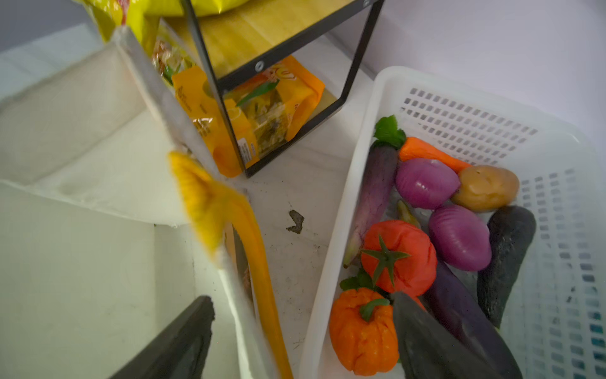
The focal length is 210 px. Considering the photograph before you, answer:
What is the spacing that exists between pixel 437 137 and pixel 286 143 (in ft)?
0.727

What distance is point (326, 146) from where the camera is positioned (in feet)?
1.118

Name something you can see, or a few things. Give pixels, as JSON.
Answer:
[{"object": "yellow-orange handle", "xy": [250, 245]}]

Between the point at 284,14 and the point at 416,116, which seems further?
the point at 416,116

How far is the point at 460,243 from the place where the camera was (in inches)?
9.31

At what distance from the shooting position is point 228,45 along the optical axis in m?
0.161

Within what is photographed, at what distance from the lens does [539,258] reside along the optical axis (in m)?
0.245

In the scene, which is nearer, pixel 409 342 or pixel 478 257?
pixel 409 342

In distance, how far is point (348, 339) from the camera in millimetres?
191

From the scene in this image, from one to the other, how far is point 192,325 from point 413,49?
43.5 centimetres

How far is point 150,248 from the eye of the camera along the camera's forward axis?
26.9cm

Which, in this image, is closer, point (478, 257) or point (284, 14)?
point (284, 14)

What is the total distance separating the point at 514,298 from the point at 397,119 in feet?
0.813

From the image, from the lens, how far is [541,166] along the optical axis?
0.273 metres

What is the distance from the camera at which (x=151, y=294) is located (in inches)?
9.91

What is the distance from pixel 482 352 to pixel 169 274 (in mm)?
349

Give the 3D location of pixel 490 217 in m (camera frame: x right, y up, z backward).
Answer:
(0.253, -0.042, -0.281)

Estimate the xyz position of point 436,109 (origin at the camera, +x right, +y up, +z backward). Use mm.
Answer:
(186, 94, -287)
